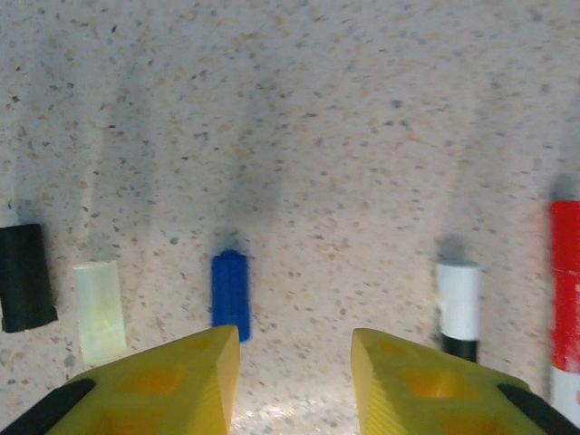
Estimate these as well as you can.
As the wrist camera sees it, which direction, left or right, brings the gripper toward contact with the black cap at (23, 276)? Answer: left
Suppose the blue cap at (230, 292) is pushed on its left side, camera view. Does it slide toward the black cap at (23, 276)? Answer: no
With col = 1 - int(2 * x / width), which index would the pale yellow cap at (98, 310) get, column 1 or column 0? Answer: column 1
